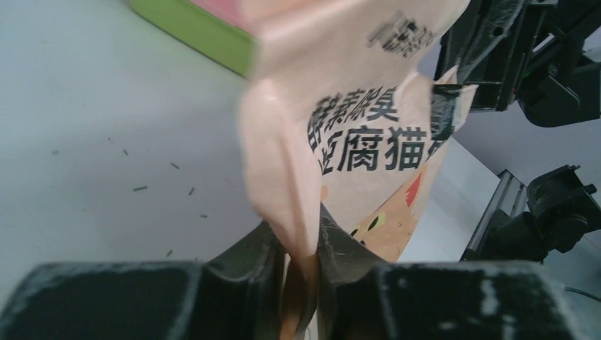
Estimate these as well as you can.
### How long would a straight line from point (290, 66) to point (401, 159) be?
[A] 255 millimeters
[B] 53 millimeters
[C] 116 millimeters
C

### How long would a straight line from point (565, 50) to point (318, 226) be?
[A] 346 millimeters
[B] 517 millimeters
A

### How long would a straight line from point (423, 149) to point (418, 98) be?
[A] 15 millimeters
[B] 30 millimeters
B

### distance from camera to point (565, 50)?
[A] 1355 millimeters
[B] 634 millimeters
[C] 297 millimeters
C

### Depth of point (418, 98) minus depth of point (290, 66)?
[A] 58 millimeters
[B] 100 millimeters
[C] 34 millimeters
B

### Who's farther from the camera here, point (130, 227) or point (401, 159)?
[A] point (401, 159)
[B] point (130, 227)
B

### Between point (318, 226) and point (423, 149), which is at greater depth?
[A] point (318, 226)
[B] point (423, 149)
B

